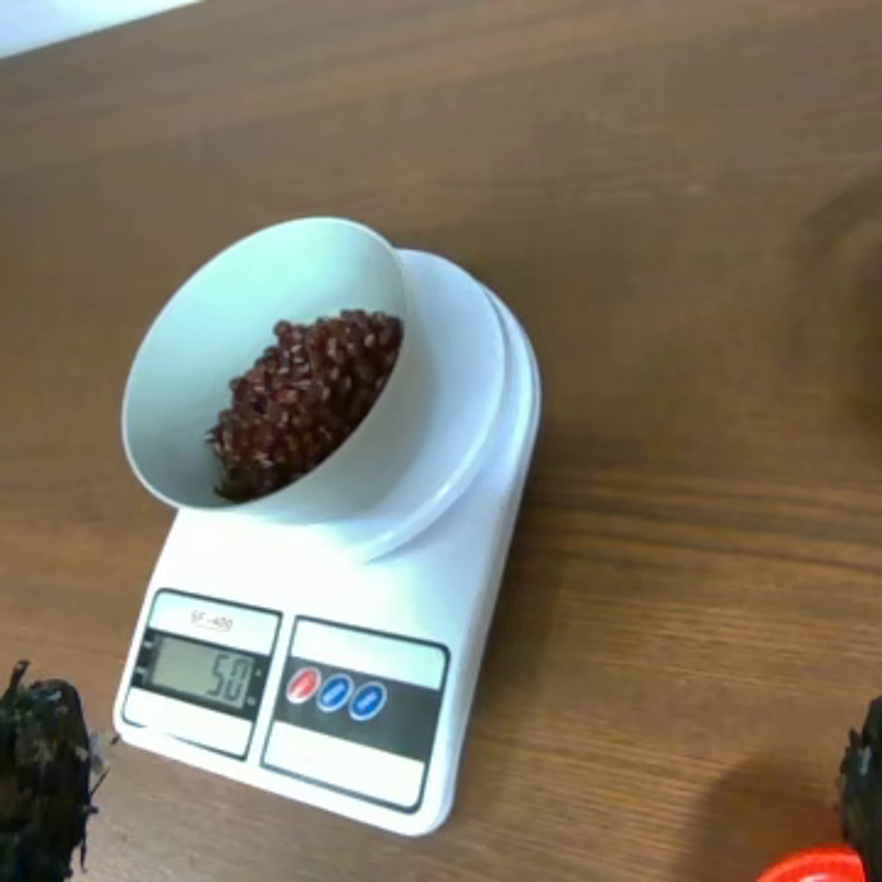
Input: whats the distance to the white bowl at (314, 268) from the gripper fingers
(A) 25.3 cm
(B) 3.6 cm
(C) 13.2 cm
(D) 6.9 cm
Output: (A) 25.3 cm
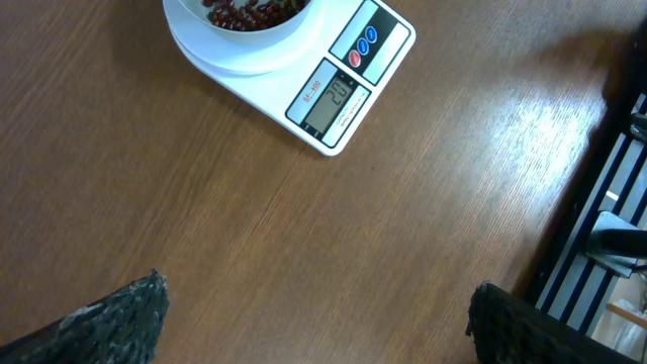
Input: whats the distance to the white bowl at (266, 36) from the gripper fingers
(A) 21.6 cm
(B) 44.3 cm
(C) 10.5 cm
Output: (A) 21.6 cm
